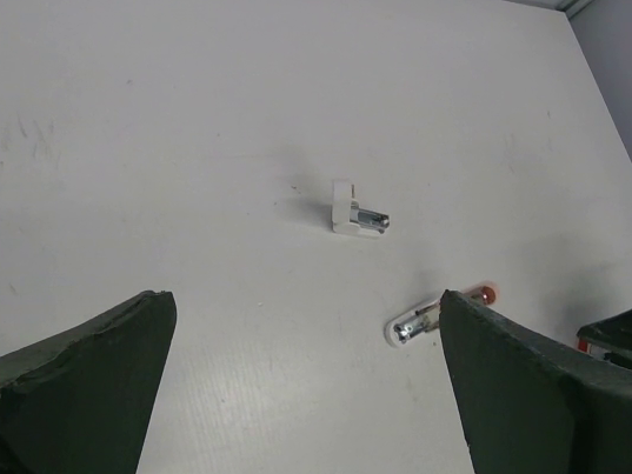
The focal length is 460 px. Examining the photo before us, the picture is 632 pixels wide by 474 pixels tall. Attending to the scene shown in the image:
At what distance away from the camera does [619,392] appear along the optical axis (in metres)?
0.07

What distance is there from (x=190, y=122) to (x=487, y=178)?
14.43 inches

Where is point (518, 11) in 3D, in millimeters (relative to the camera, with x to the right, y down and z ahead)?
(322, -360, 743)

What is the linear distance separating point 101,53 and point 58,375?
1.312 feet

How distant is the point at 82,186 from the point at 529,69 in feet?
2.11

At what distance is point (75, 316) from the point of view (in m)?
0.33

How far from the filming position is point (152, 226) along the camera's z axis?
0.38m

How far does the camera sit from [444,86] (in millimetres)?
598

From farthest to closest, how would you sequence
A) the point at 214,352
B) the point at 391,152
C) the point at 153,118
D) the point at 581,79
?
the point at 581,79 → the point at 391,152 → the point at 153,118 → the point at 214,352

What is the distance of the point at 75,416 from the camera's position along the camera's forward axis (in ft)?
0.29

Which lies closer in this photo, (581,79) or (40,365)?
(40,365)

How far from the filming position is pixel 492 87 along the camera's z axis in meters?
0.65

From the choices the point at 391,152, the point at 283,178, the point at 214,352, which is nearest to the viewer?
the point at 214,352

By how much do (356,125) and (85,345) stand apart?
44.9 centimetres

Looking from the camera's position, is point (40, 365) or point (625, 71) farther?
point (625, 71)

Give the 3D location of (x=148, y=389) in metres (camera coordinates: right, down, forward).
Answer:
(-0.047, 0.043, 0.128)

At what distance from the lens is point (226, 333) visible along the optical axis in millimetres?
374

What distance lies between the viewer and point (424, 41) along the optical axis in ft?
2.00

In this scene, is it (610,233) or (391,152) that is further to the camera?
(610,233)

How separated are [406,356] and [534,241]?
0.26 metres

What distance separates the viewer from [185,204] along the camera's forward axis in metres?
0.39

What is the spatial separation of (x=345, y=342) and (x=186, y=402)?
0.488 ft

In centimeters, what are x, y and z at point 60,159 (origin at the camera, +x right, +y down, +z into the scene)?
(-20.3, -6.2, 35.9)
